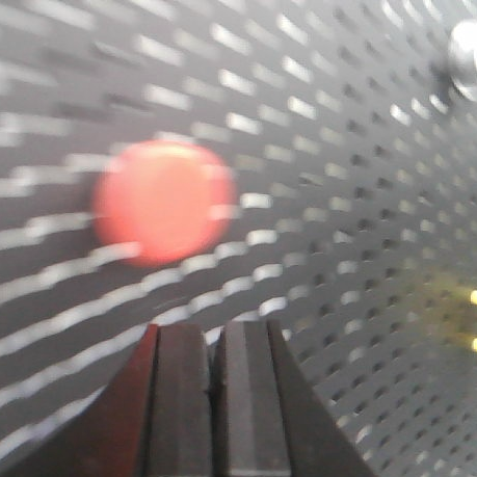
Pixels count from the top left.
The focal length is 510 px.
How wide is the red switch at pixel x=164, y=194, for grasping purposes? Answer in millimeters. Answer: My estimate is 39 millimeters.
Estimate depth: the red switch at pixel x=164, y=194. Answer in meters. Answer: The camera is 0.162 meters from the red switch at pixel x=164, y=194.
